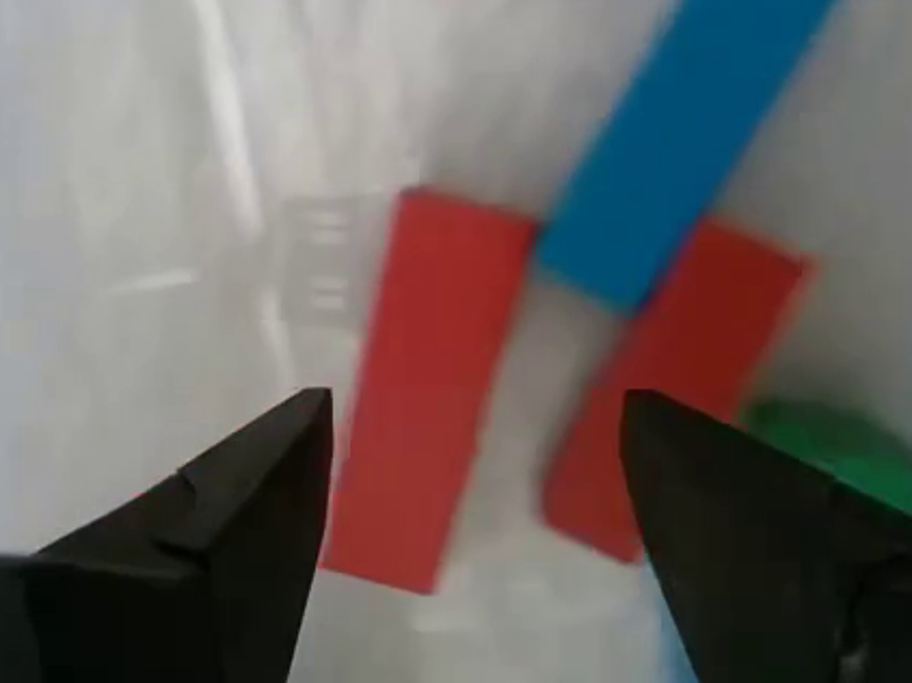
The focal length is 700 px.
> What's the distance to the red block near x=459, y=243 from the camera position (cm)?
About 13.9 cm from the camera.
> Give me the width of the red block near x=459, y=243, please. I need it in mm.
Just about 27 mm.
